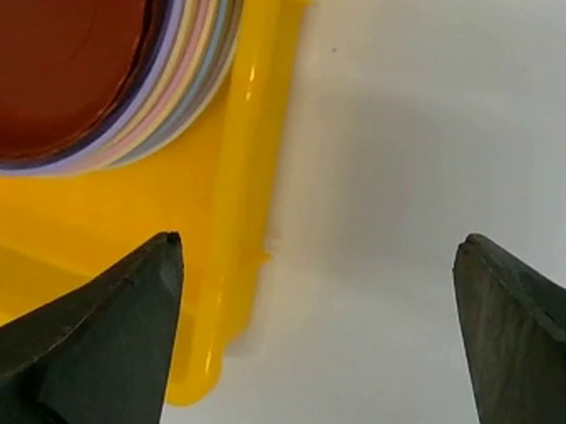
Depth estimate for the point at (x=402, y=146), please. 302 millimetres
Work out how far the point at (x=42, y=54) is from the camera's viewpoint. 297 millimetres
How much more distant than the point at (x=538, y=72) is the point at (x=101, y=230)? 112 millimetres
what is distance of the point at (x=168, y=295) to the camera 137 millimetres
How much farther away does the point at (x=46, y=260) sit than the point at (x=37, y=155)? 103 millimetres
Taking depth into account, what's the distance between the point at (x=46, y=260) and the point at (x=37, y=155)? 120 millimetres
